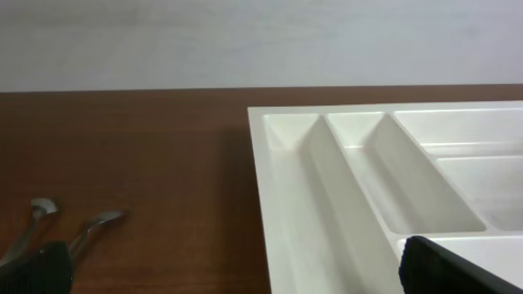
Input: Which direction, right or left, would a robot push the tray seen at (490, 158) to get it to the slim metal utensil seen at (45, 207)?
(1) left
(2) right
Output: 1
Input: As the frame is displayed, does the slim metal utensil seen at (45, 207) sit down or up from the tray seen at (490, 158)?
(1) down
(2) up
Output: 1
